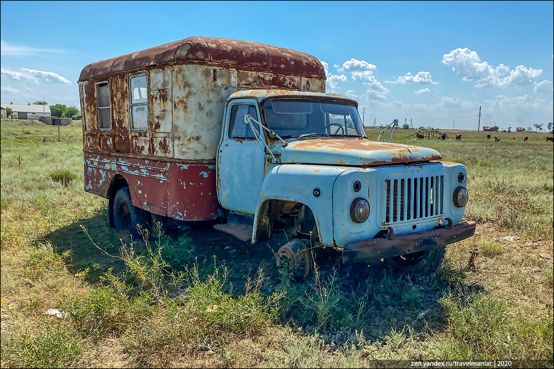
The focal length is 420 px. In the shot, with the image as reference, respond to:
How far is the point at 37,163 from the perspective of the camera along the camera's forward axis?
649 inches

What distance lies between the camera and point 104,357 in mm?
3457

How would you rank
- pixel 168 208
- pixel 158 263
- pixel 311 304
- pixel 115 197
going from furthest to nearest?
pixel 115 197 → pixel 168 208 → pixel 158 263 → pixel 311 304

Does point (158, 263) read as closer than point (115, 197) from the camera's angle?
Yes

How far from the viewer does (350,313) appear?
401 centimetres

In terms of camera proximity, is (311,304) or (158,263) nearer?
(311,304)

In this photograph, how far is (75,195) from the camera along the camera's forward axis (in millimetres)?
10117

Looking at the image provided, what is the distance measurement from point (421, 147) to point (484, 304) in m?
1.79

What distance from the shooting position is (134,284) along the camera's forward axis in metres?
5.03

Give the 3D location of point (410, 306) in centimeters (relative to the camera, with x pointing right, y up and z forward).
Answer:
(138, -126, 430)

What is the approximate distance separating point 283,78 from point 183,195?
2.28 meters

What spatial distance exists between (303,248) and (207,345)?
1.43 metres

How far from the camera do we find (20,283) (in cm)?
498

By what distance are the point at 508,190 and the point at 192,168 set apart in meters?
8.51

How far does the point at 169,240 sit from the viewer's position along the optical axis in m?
6.26

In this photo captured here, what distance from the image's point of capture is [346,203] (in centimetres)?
385

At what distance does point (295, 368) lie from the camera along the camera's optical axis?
3230 millimetres

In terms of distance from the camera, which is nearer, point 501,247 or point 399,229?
point 399,229

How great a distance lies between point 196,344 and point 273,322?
81cm

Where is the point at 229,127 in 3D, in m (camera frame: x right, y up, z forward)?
(-0.62, 0.74, 5.43)

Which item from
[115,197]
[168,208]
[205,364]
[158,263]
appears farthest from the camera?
[115,197]

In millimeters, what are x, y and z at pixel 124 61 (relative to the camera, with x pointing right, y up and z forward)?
(-2447, 1975, 6641)

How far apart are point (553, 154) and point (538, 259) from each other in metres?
16.5
